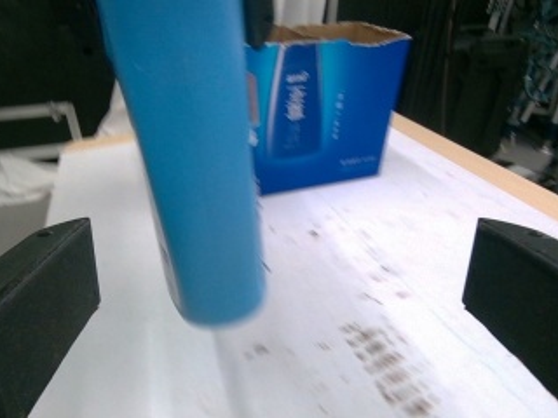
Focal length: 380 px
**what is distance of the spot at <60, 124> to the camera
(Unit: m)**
Roughly 1.748 m.

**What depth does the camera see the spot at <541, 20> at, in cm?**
The depth is 210.5 cm.

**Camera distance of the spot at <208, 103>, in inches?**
Approximately 4.5 in.

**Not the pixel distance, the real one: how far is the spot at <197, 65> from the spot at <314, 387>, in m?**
About 0.209 m apart.

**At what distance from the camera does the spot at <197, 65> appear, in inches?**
4.2 in from the camera.

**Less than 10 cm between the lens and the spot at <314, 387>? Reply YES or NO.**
NO

